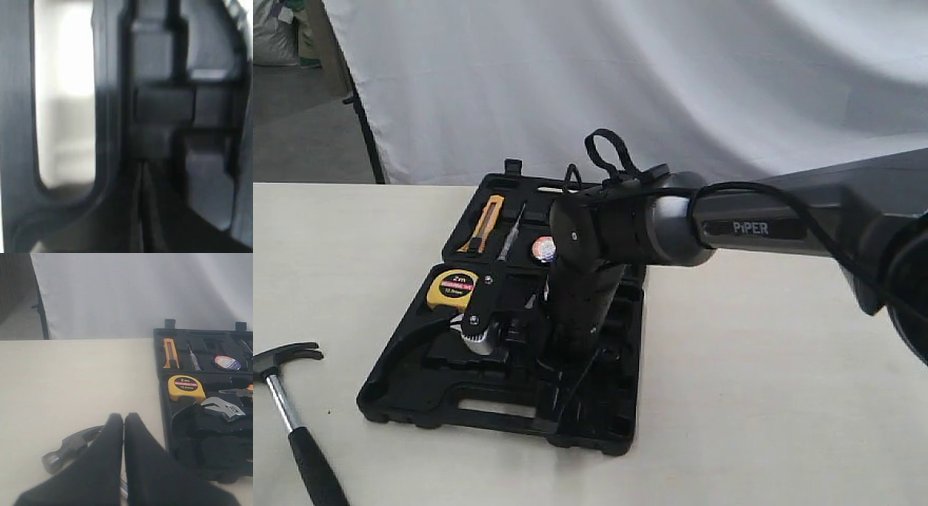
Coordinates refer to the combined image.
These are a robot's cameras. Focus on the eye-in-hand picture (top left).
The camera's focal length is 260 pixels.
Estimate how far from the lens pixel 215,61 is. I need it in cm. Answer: Around 10.7 centimeters.
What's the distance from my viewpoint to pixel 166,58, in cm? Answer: Around 10.8 centimeters.
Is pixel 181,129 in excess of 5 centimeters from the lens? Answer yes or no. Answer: Yes.
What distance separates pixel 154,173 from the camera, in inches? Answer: Around 4.0 inches.
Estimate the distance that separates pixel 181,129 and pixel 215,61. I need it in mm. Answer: Around 32 millimeters.
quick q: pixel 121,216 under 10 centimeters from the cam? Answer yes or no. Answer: Yes.
